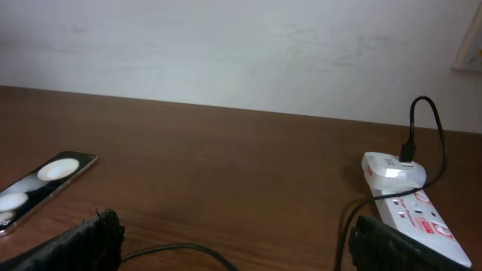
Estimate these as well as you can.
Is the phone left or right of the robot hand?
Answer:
Left.
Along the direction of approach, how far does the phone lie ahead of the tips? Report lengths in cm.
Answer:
Around 19.5 cm.
